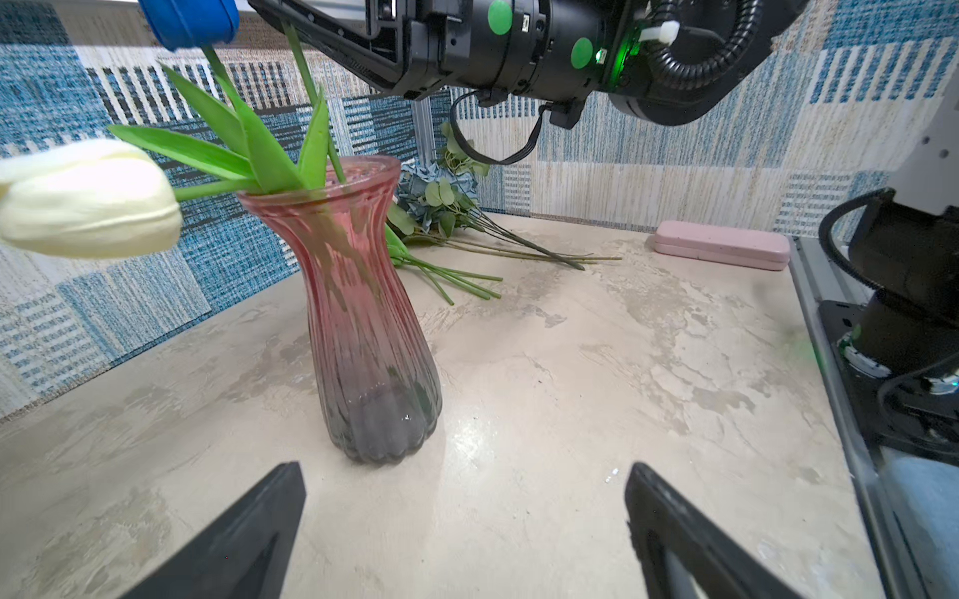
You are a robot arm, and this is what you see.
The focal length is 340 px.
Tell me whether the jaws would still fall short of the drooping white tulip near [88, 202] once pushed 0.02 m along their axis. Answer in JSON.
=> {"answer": true}
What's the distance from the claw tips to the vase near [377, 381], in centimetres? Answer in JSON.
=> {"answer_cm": 16.7}
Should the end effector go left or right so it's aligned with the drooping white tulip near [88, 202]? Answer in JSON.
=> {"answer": "left"}
